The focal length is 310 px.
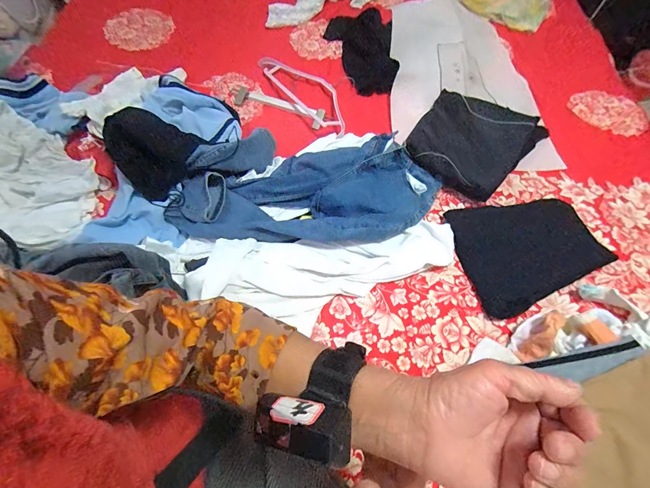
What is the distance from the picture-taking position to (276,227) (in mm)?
637

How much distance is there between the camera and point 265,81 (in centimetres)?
97.9

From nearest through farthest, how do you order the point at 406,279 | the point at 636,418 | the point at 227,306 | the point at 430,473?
the point at 430,473 < the point at 227,306 < the point at 636,418 < the point at 406,279

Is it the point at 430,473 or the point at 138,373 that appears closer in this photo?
the point at 430,473

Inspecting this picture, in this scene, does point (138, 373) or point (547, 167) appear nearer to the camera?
point (138, 373)

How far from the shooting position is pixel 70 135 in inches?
27.24

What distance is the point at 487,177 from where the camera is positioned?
2.536 ft

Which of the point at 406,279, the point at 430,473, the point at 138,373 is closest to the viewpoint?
the point at 430,473

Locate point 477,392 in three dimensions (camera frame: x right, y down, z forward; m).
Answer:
(0.100, 0.097, 0.204)

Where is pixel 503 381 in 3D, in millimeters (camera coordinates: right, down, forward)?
(117, 90, 205)

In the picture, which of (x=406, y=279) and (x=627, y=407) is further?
(x=406, y=279)

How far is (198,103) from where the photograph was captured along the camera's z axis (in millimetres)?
813

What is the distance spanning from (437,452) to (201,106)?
88.0 cm

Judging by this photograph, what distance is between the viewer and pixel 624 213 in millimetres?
768

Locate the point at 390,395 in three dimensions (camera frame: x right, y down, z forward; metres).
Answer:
(0.047, 0.107, 0.222)

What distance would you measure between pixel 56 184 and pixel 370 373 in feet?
2.554

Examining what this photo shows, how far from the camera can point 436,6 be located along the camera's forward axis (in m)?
1.006

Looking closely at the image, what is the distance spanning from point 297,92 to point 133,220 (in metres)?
0.611

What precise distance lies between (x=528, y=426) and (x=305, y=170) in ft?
1.885

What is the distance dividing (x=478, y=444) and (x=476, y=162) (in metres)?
0.718

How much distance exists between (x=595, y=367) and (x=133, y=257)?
2.480 ft

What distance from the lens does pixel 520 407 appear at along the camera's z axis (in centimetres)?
22.4

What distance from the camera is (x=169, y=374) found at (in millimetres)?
251
